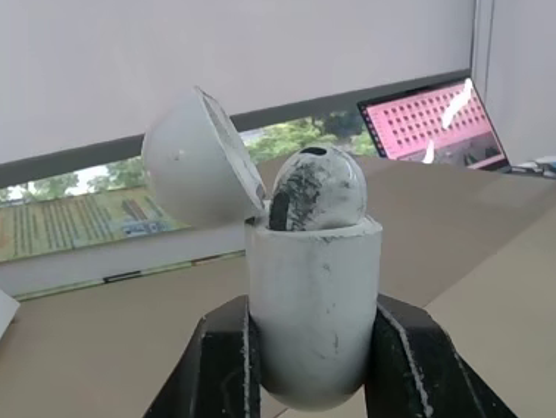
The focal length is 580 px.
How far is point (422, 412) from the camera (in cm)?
6.4
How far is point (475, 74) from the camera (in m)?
1.085
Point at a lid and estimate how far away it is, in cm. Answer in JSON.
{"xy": [205, 178], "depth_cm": 7.8}
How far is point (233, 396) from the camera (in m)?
0.066
